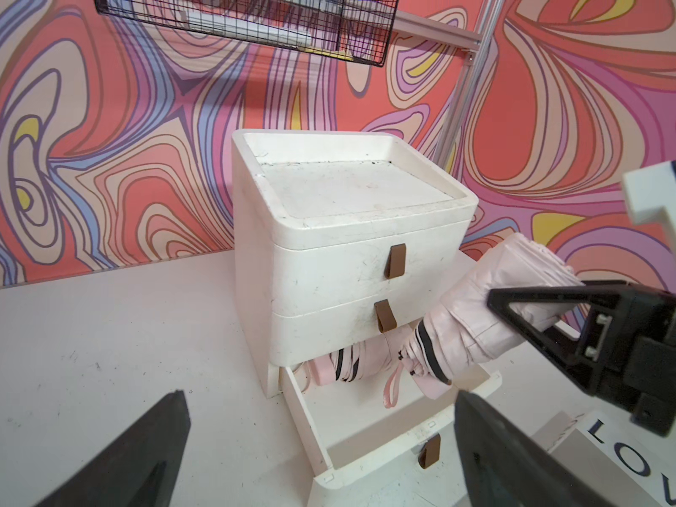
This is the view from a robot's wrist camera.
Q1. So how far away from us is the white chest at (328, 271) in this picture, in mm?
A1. 272 mm.

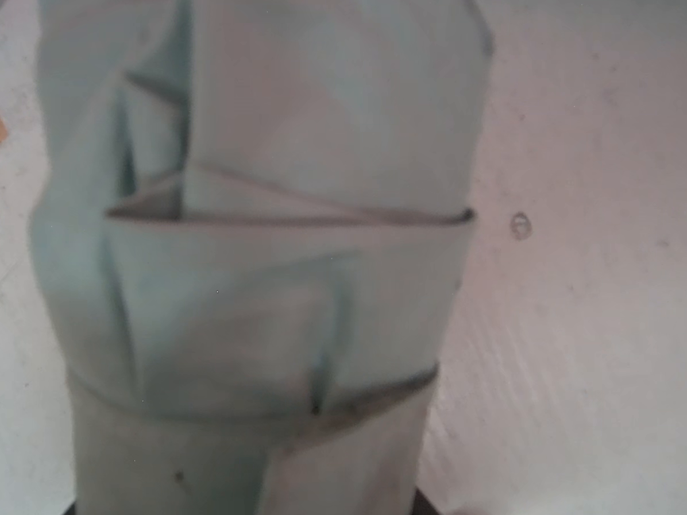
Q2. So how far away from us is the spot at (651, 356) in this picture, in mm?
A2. 118 mm.

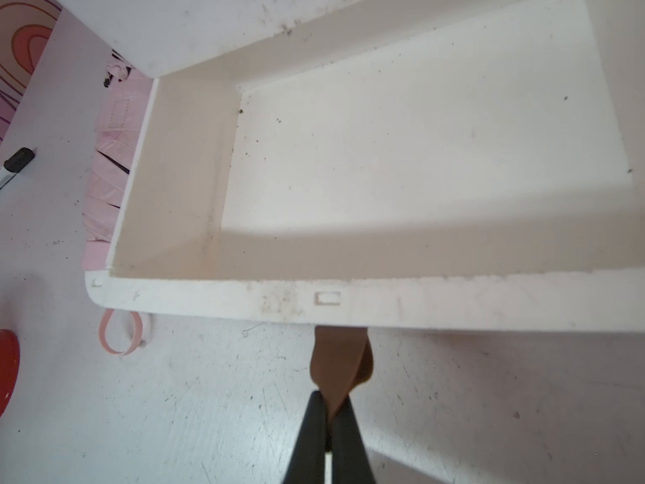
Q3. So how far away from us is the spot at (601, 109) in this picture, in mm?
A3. 116 mm.

